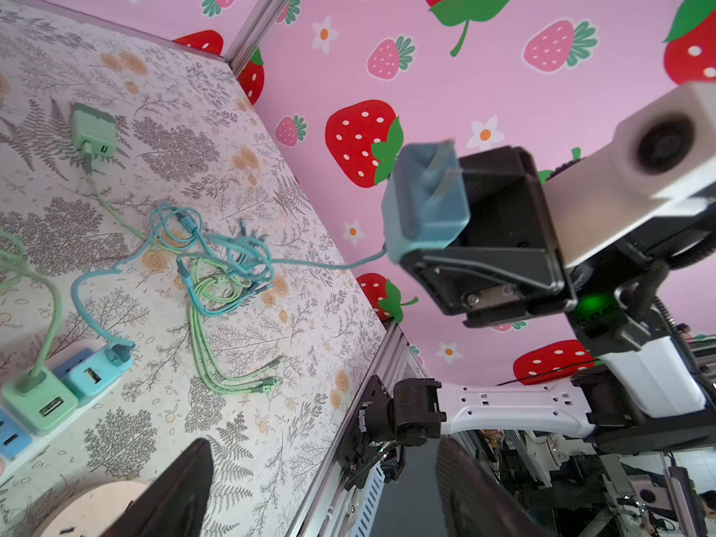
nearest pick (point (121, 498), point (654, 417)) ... Point (121, 498)
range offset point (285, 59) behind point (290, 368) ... 241 millimeters
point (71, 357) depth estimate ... 231 millimeters
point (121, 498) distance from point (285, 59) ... 794 millimeters
